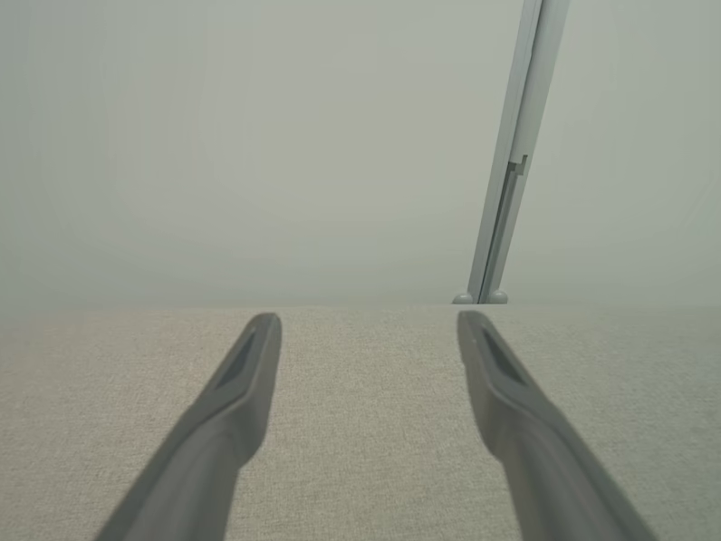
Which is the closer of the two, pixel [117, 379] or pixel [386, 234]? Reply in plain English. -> Pixel [117, 379] is in front.
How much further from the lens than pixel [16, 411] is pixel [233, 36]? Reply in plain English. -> Estimated 29.3 cm.
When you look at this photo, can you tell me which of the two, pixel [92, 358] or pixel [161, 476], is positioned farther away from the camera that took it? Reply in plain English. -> Pixel [92, 358] is farther.
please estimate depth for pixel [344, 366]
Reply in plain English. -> 39.3 cm or so.
